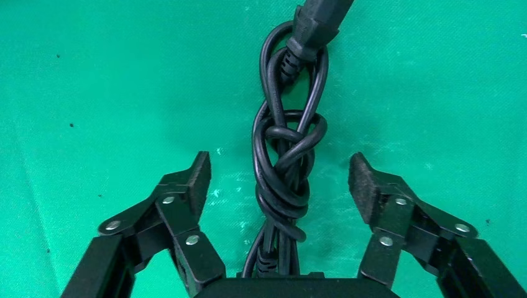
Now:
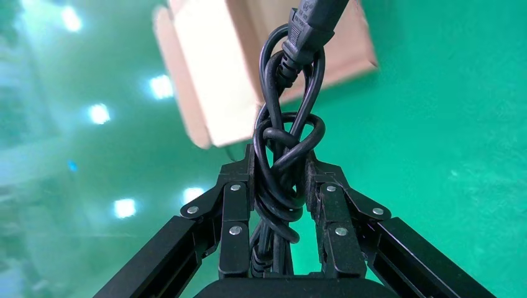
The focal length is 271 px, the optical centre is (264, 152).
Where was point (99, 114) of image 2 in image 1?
out of view
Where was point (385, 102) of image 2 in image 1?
[79, 22]
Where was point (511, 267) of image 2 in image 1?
out of view
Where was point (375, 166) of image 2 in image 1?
[74, 166]
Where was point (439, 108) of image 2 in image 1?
[183, 48]
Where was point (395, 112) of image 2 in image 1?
[102, 49]
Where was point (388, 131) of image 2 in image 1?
[92, 90]
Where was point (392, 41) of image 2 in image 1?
out of view
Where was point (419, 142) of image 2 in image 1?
[151, 120]
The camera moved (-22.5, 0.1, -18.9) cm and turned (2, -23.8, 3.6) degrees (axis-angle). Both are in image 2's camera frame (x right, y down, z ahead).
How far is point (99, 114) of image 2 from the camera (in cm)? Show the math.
Match in image 1: out of view, so can't triangulate
Estimated depth ≈ 72.7 cm
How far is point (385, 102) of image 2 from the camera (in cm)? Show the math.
Match in image 1: (79, 22)
Lens distortion: small
With the camera's turn undone = (79, 22) rotated by (-2, 23.8, -3.6) degrees = (209, 60)
Parallax in x = 209 − 385 = -176 px
Pixels from centre = 209 − 264 = -55 px
Depth = (focal length × move right − pixels from centre × move ahead) / parallax = (271 × (-22.5) − (-55) × (-18.9)) / (-176) = (-6097.5 − 1039.5) / (-176) = -7137 / (-176) = 40.6 cm
